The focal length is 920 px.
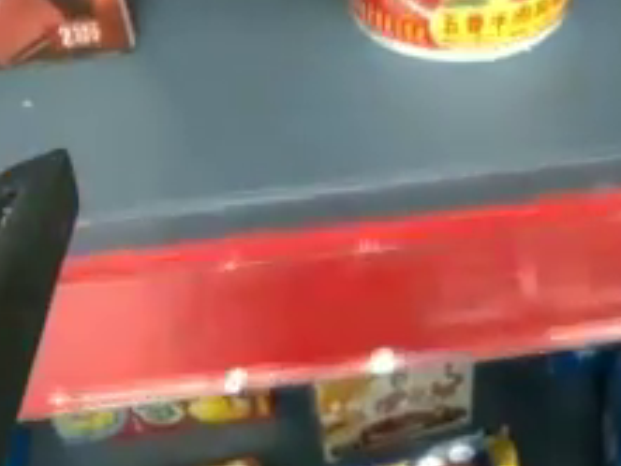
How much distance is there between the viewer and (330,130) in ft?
0.77

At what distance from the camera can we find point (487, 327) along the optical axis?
0.22 metres

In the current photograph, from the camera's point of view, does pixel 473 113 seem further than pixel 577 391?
No

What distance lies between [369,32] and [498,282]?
8.7cm

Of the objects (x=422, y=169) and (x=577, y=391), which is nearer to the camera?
(x=422, y=169)

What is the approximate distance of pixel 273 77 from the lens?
253 mm

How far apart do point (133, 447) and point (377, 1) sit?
41.7cm

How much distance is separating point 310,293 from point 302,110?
5.4 cm

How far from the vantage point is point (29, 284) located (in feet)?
0.36

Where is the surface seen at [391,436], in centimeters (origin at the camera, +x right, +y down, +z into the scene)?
(5.0, 12.5, 56.5)

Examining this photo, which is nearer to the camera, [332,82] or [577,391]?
[332,82]

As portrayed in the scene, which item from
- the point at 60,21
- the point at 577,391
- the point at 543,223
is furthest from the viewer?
the point at 577,391

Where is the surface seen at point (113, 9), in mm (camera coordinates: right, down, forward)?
(-54, -61, 257)

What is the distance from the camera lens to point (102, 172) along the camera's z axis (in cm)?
23.2

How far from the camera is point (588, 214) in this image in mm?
208

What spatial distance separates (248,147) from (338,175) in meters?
0.03

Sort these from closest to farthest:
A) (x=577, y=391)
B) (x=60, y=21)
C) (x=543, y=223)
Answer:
1. (x=543, y=223)
2. (x=60, y=21)
3. (x=577, y=391)

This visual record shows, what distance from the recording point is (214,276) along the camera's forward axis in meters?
0.21

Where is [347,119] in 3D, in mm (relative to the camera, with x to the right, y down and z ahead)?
(10, -29, 237)

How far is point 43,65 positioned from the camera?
26.6 centimetres

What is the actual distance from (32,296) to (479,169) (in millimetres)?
131

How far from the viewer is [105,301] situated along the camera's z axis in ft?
0.70

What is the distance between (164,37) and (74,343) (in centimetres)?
9.9
